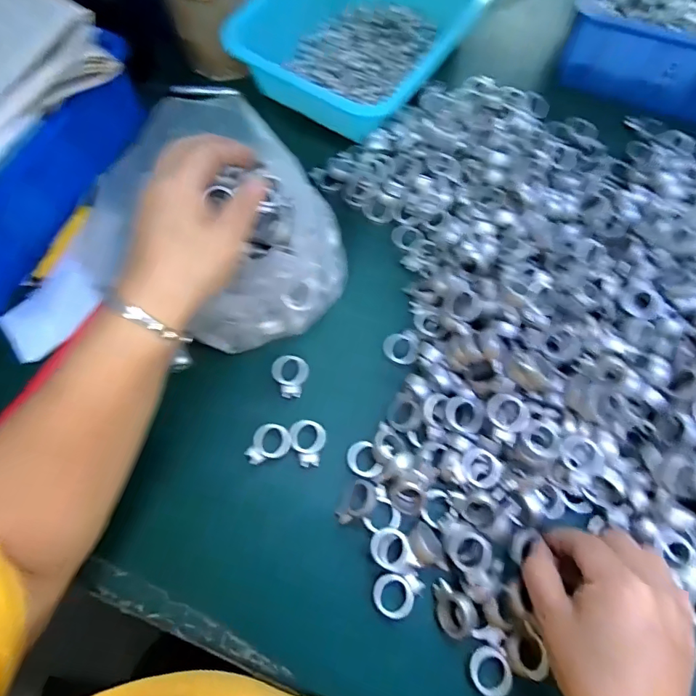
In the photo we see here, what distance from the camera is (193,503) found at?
1.182 feet

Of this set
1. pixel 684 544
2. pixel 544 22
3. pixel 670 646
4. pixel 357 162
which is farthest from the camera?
pixel 544 22

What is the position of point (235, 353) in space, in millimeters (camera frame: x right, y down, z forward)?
(-94, 4, 376)

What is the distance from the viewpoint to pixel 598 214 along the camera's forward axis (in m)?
0.39

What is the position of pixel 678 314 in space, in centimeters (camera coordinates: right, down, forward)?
(26.2, -2.8, 36.0)

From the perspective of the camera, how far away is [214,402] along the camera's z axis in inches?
14.80

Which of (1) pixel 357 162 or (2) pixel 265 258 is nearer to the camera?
(2) pixel 265 258

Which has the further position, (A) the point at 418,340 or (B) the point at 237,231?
(A) the point at 418,340

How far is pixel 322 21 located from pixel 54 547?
56.4 centimetres

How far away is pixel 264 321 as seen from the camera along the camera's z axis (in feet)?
1.15

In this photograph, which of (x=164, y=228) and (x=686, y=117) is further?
(x=686, y=117)

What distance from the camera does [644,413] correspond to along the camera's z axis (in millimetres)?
350

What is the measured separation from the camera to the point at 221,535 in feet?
1.17

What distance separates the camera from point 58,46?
33.2 centimetres

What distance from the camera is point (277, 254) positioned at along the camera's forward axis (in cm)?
34.1

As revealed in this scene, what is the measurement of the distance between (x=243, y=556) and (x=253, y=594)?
0.086 feet

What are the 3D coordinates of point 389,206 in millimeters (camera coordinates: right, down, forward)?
(39, -135, 425)

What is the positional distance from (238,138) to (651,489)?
0.38 m

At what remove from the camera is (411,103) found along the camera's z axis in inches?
17.77

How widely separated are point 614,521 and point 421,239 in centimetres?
26.9

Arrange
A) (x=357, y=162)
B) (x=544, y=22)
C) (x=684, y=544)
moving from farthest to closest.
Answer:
(x=544, y=22), (x=357, y=162), (x=684, y=544)

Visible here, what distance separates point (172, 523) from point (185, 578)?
0.131ft

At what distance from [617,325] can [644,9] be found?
376 mm
